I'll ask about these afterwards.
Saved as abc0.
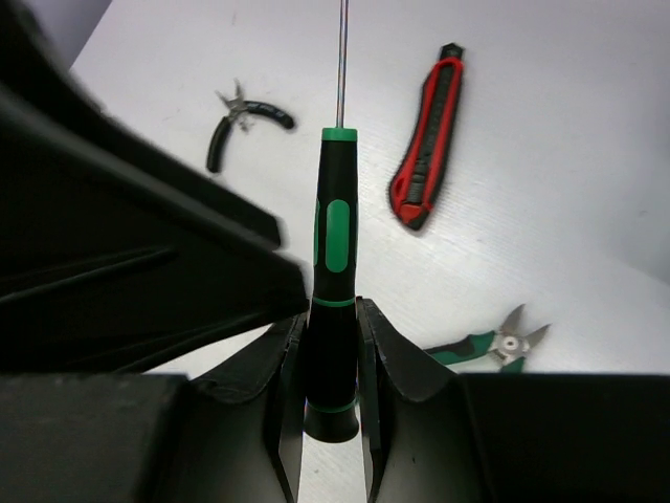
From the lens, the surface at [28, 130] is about 73 mm away.
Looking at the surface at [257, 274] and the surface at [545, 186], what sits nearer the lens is the surface at [257, 274].
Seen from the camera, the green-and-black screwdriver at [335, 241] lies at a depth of 117 mm.
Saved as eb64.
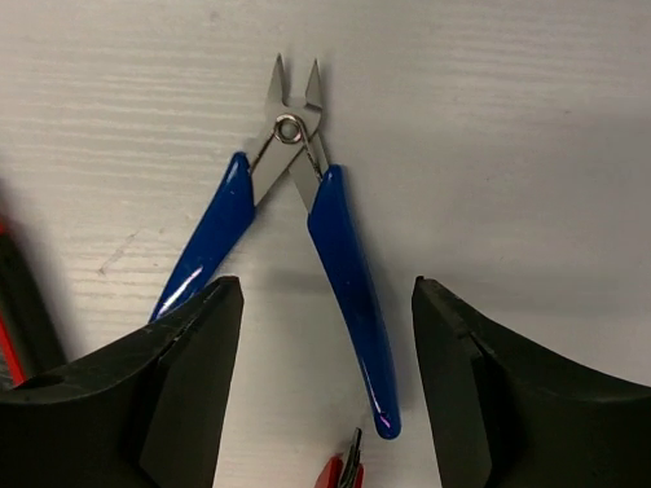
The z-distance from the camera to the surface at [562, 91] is 139 mm.
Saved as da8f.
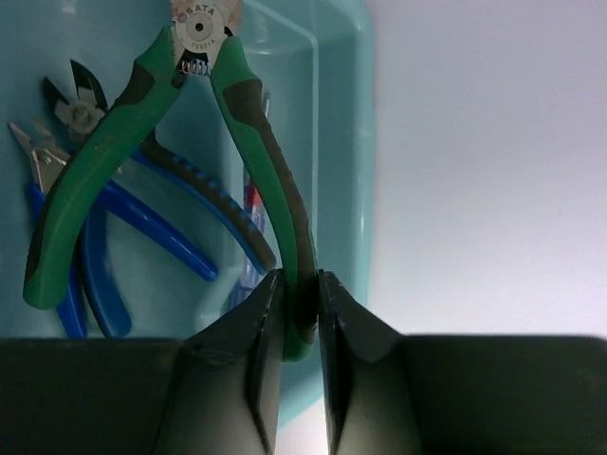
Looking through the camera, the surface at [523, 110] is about 244 mm away.
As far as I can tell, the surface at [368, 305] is 329 mm from the camera.
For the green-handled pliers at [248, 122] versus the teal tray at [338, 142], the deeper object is the teal tray.
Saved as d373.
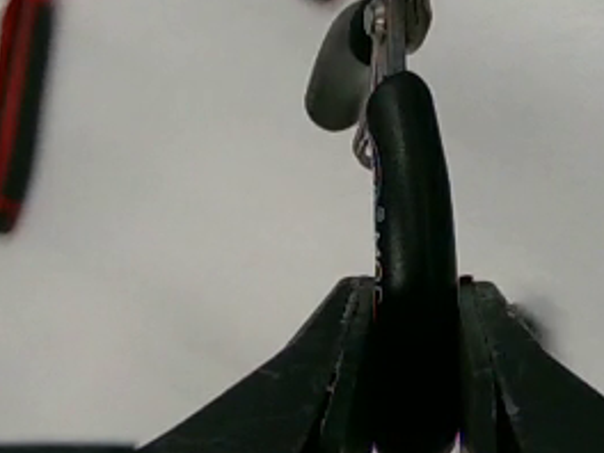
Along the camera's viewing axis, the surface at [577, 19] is 364 mm out.
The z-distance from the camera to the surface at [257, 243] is 446 mm.
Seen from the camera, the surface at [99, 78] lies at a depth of 512 mm.
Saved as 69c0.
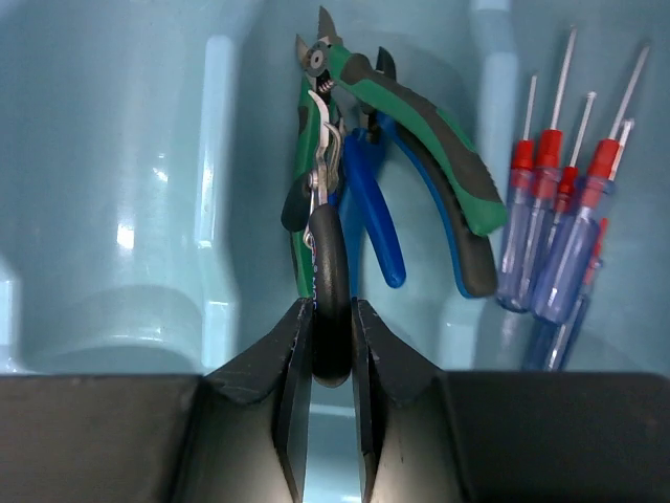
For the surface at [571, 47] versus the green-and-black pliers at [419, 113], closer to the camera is the green-and-black pliers at [419, 113].
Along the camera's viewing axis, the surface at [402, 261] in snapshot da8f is 307 mm out.
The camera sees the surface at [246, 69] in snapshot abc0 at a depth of 417 mm.
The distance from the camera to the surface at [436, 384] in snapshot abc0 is 71 mm.
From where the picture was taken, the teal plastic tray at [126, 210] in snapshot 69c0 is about 252 mm away.
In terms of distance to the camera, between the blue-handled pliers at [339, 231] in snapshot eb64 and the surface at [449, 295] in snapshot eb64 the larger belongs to the blue-handled pliers at [339, 231] in snapshot eb64.
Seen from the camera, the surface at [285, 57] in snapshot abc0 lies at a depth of 405 mm.
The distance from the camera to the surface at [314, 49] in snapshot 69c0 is 215 mm.
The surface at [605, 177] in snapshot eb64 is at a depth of 146 mm.
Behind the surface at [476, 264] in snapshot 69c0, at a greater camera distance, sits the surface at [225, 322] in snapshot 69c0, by 53 mm.
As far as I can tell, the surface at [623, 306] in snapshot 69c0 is 215 mm from the camera.
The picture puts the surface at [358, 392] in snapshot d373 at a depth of 105 mm.
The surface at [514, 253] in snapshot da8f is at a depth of 258 mm.
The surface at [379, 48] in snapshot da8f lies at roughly 295 mm from the camera.
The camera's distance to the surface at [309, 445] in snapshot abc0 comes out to 321 mm.
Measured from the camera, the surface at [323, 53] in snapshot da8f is 293 mm away.
